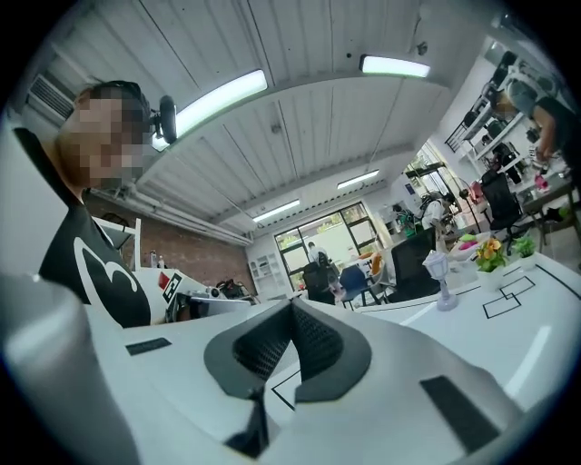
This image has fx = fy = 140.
Q: Tell which is farther away: the surface at (x=310, y=212) or the surface at (x=221, y=125).
A: surface at (x=310, y=212)
Q: How far away from the viewer does the surface at (x=256, y=163) sit? [metres] Leave out the unit.
A: 2.14
Q: Which one is more distant from the lens: the surface at (x=395, y=294) or the surface at (x=219, y=212)?
A: surface at (x=219, y=212)
Q: please estimate depth for the surface at (x=398, y=253)
[metres] Leave out the unit.
A: 0.90
Q: I'd like the distance from the camera to the surface at (x=197, y=250). [metres] Leave out the unit.
A: 2.54
Q: Between the surface at (x=398, y=253) and the surface at (x=395, y=294), what's the distance? [metres] Leave out the unit.
A: 0.54
